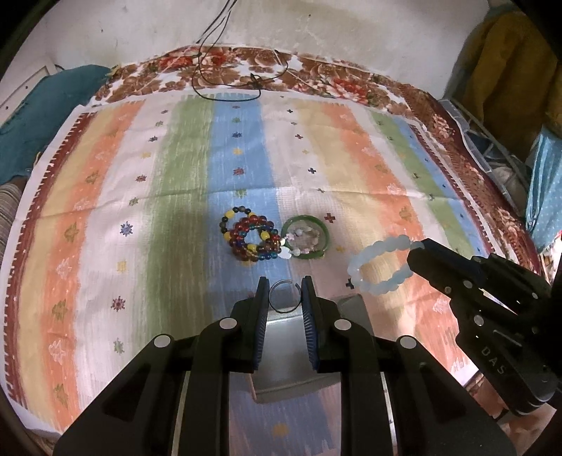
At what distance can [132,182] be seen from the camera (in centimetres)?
31.2

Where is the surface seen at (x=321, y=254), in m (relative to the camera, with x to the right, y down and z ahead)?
(0.055, 0.034, 0.317)

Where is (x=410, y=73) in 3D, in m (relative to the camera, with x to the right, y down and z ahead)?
(0.650, -0.818, 0.743)

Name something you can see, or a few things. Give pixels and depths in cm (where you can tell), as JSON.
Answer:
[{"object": "thin open ring", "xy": [283, 296]}, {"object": "green bangle", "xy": [306, 237]}, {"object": "box", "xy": [295, 354]}, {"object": "cloth", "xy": [176, 175], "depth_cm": 33.9}]

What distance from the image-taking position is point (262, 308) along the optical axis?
0.304 ft

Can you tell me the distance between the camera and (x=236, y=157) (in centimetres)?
38.9

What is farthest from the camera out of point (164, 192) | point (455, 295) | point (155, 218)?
point (164, 192)

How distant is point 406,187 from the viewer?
1.500 feet

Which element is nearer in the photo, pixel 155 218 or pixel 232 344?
pixel 232 344

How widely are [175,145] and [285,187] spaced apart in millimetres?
246

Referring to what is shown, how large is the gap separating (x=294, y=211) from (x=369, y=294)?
0.576 ft

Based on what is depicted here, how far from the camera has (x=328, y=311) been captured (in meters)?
0.09

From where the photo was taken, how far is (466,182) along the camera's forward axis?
0.61 meters

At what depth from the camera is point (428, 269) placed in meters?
0.12

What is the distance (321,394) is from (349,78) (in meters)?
0.99

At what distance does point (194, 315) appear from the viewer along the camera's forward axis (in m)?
0.23

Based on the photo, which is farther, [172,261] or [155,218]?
[155,218]

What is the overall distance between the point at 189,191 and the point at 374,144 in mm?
484
